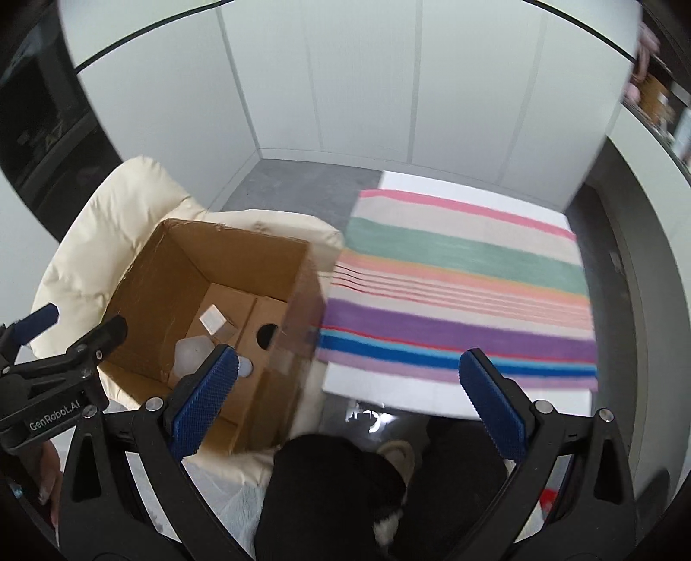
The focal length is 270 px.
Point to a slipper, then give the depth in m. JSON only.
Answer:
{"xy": [397, 452], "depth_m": 0.690}

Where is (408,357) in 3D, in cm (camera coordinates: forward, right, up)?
(42.4, 10.6, -13.7)

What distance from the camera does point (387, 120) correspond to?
1105 millimetres

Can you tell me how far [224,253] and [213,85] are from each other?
1.121m

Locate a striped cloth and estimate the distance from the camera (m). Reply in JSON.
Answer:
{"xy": [467, 294], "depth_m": 0.471}

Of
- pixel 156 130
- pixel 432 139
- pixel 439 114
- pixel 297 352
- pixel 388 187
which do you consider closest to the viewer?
pixel 297 352

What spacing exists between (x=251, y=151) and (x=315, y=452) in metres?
1.610

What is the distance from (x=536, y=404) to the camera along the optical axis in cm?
6.3

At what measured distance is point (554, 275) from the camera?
1.545 ft

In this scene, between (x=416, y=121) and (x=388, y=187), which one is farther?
(x=416, y=121)

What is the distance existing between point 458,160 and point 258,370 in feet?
4.181

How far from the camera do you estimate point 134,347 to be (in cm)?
35.9

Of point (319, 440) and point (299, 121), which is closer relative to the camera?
point (319, 440)

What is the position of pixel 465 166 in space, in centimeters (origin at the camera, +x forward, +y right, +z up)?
(118.8, 61.7, 55.8)

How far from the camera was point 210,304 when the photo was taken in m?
0.533

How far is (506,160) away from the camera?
1059 millimetres

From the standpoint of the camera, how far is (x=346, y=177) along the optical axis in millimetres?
1368

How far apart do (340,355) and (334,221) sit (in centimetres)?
87.1

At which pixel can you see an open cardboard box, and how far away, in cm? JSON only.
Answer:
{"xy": [143, 276], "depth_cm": 36.9}

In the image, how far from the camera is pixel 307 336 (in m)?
0.383
